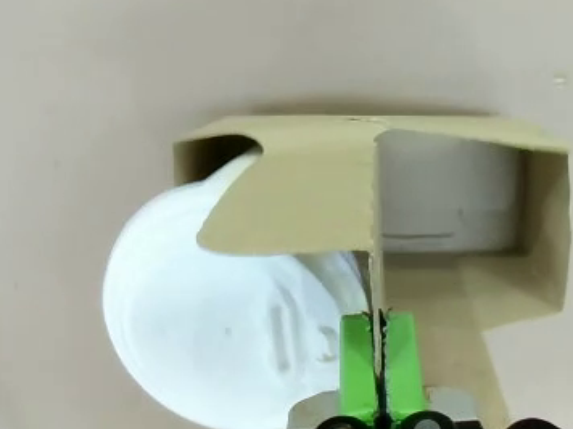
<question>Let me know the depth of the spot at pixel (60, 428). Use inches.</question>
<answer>The depth of the spot at pixel (60, 428) is 17in.</answer>
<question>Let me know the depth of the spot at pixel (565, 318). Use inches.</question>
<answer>The depth of the spot at pixel (565, 318) is 15in.</answer>
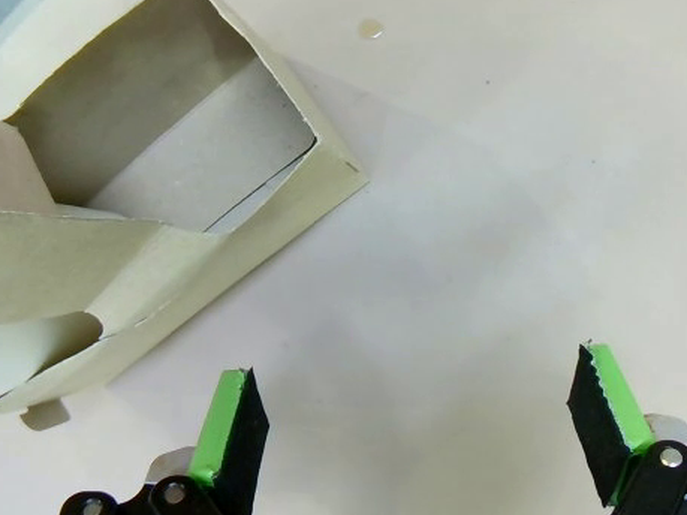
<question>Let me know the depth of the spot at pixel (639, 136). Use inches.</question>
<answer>The depth of the spot at pixel (639, 136) is 9in.</answer>
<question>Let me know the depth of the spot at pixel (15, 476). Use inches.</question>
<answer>The depth of the spot at pixel (15, 476) is 11in.</answer>
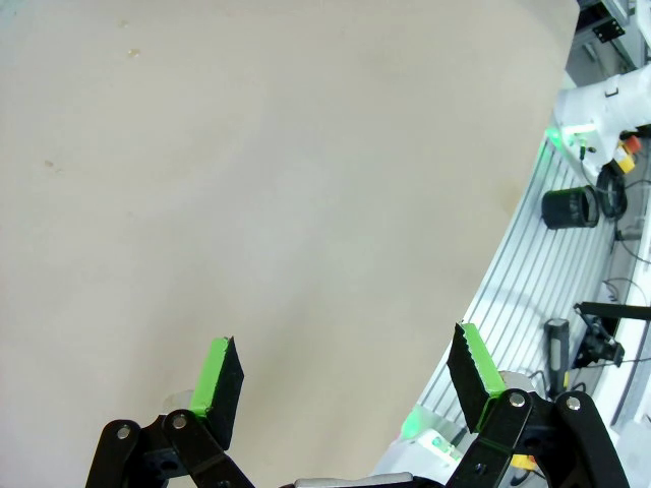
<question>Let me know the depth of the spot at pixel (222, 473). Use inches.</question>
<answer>The depth of the spot at pixel (222, 473) is 3in.</answer>
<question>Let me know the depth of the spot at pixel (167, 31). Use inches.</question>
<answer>The depth of the spot at pixel (167, 31) is 11in.</answer>
